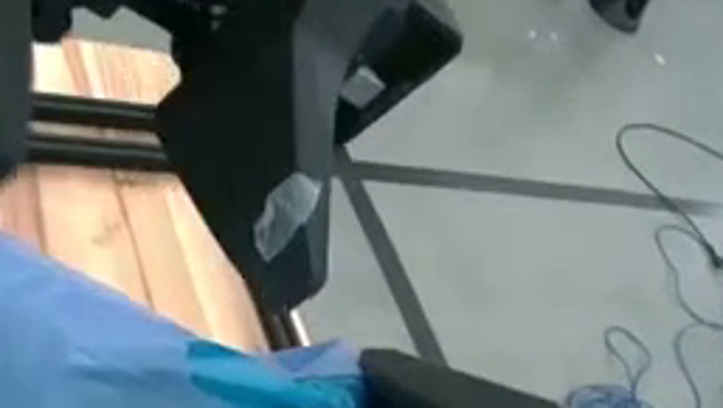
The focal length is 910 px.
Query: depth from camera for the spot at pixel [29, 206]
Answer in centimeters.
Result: 75.4 cm
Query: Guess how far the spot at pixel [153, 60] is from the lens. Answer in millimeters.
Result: 976 mm
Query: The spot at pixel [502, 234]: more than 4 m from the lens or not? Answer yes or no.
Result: no
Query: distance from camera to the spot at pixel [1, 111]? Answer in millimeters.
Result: 115 mm
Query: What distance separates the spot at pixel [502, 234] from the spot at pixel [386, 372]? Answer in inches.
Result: 97.1 in
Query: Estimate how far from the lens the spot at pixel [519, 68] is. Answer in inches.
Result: 131.7 in
